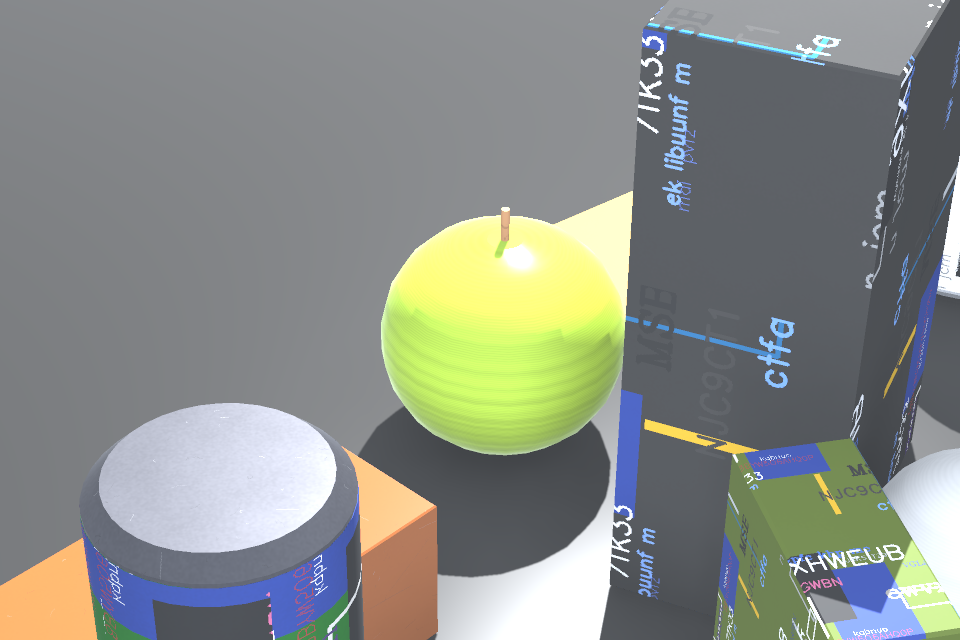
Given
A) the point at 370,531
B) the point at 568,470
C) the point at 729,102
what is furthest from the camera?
the point at 568,470

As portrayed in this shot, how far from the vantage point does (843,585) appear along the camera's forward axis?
16.35 inches

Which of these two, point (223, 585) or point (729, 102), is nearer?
point (223, 585)

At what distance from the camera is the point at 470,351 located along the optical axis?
0.551 metres

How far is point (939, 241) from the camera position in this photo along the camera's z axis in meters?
0.546

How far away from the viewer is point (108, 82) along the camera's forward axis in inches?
31.01

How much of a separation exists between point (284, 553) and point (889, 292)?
0.194 metres

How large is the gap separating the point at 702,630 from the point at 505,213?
13.0 cm

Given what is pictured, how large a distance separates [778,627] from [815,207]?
0.097 m

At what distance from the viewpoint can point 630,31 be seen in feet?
2.719

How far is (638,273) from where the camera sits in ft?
1.587

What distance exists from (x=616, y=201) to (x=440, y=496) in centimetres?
16.7

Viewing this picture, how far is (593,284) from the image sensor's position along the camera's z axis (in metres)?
0.565

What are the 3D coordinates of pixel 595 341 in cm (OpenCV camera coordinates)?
(3.3, 0.6, 56.0)

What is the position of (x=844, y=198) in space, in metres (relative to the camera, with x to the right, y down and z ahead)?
(0.083, -0.028, 0.448)

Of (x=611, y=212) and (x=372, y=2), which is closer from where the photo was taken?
(x=611, y=212)

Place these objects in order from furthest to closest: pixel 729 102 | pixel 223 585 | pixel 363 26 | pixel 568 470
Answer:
pixel 363 26 → pixel 568 470 → pixel 729 102 → pixel 223 585

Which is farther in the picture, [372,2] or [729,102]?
[372,2]

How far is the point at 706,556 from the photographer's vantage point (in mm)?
523

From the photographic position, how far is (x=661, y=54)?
1.471 ft

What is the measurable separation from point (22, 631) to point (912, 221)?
240mm

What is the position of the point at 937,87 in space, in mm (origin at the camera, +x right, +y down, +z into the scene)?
(111, -56, 475)

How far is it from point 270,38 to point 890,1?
1.344ft
